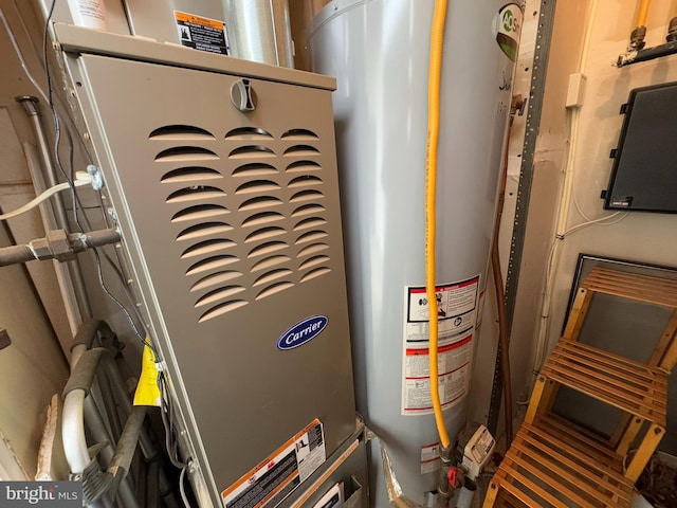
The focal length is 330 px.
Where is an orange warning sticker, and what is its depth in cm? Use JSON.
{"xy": [202, 33], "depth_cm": 68.8}
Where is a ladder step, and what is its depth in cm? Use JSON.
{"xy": [610, 379], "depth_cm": 103.2}
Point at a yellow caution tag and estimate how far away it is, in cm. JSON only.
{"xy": [148, 381], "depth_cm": 64.5}
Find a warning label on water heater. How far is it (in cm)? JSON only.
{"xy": [449, 344], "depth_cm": 80.2}
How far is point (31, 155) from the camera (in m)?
0.822
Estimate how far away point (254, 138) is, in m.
0.551
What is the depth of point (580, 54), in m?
1.133
